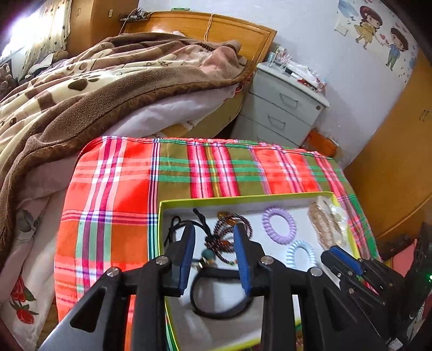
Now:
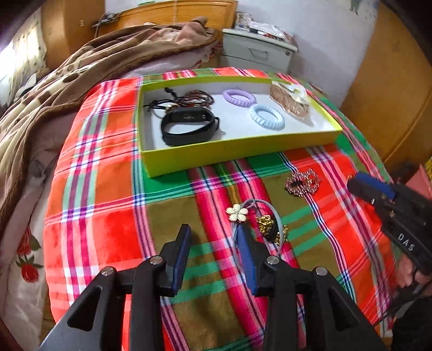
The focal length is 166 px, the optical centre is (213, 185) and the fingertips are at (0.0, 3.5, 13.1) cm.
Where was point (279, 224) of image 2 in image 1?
out of view
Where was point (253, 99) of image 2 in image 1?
[293, 227]
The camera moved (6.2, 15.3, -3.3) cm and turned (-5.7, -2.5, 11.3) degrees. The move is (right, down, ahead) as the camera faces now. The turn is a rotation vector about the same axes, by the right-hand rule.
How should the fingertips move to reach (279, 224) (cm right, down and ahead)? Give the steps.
Match in image 1: out of view, so can't triangulate
Estimated depth ≈ 11.9 cm
Right of the camera ≈ 5.1 cm
Down from the camera ≈ 3.0 cm
From the fingertips = (right, down, depth) − fingertips = (5.1, 3.0, 11.9) − (0.0, 3.5, 13.1) = (5.1, -0.5, -1.2) cm
Between the fingers? no
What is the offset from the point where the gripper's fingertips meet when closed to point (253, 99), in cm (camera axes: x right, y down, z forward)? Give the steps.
Match in image 1: (293, 227)
Lens distortion: too large to triangulate
Estimated depth ≈ 23.4 cm
Right of the camera ≈ 6.4 cm
Down from the camera ≈ -13.8 cm
From the fingertips = (right, down, depth) − fingertips = (6.4, -13.8, 23.4) − (0.0, 3.5, 13.1) = (6.4, -17.3, 10.3) cm
Between the fingers? no
